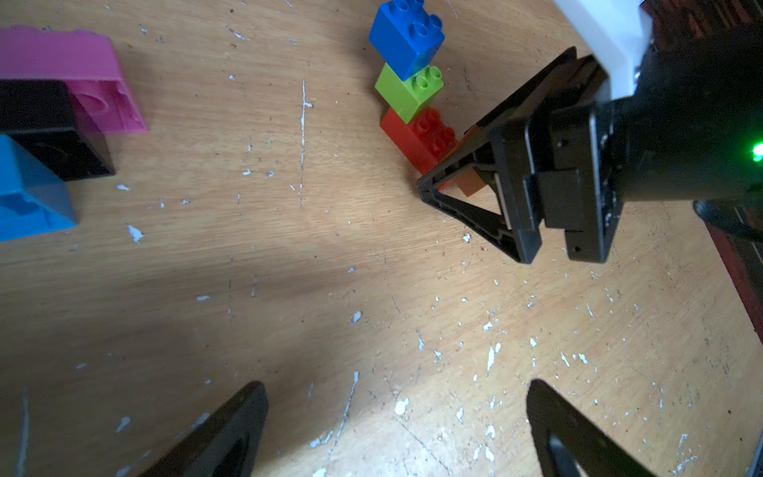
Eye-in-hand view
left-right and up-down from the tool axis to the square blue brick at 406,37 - 0.009 m right, 0.115 m up
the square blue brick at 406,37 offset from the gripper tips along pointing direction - 0.115 m
